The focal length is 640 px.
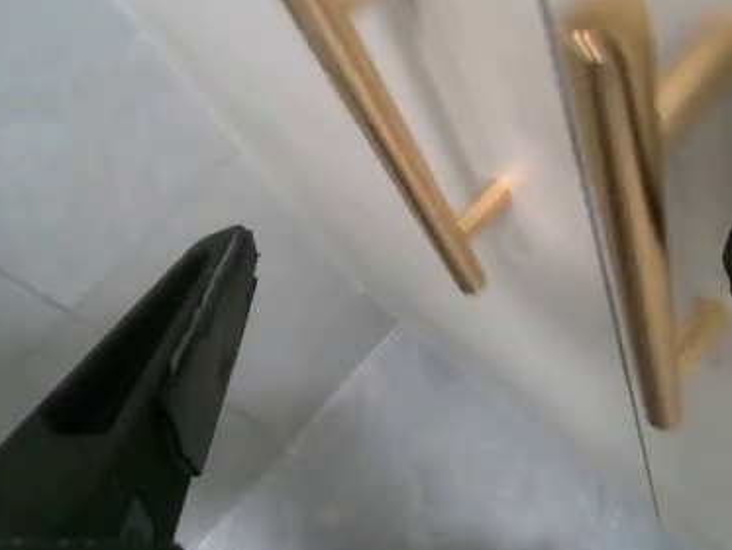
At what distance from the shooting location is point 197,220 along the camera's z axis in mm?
621

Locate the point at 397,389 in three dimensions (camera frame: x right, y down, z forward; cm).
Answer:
(4.4, 15.0, 84.6)

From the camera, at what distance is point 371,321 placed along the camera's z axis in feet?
2.733

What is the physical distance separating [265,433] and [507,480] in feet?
1.040

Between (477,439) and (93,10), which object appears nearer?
(93,10)

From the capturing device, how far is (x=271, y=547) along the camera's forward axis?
2.850 feet

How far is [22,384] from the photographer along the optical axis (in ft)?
2.013

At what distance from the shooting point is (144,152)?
557 mm

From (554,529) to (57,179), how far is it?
0.566m

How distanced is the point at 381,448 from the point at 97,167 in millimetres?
480

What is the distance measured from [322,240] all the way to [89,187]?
23.9 centimetres

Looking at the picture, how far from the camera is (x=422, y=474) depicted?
0.780 meters

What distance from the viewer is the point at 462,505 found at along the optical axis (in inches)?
28.91

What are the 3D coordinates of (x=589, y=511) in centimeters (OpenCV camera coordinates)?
(23.0, 24.3, 63.7)

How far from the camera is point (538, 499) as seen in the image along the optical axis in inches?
26.65

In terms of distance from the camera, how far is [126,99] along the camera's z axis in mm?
530

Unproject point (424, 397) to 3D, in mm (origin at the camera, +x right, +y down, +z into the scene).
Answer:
(77, 156, 817)

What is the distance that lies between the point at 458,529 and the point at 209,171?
0.471 m

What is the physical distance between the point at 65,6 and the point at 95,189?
0.143m
